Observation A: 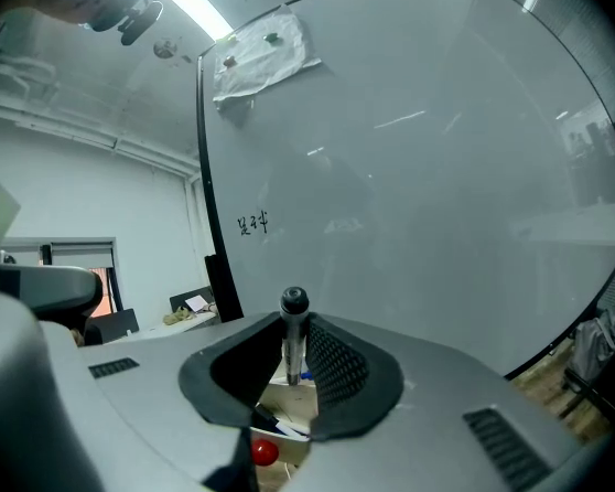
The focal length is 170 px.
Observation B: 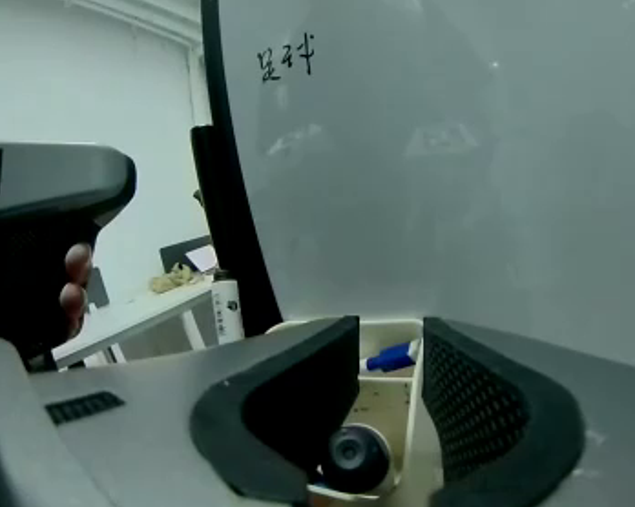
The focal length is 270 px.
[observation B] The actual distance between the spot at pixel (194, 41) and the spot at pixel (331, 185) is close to 3007 millimetres.
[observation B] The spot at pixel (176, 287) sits 1856 millimetres from the camera.
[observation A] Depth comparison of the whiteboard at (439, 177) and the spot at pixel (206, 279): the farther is the spot at pixel (206, 279).
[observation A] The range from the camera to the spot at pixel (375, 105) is 168 millimetres.
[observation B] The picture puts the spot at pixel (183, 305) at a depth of 1579 millimetres.
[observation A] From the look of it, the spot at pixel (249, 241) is 219 millimetres from the camera.
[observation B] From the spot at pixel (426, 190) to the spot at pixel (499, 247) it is 57 millimetres.
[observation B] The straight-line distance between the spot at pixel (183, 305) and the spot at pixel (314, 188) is 1621 millimetres.
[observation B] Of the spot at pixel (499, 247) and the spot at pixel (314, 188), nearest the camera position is the spot at pixel (499, 247).
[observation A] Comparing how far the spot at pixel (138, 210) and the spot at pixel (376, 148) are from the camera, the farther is the spot at pixel (138, 210).
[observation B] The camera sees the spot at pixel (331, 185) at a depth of 181 millimetres.
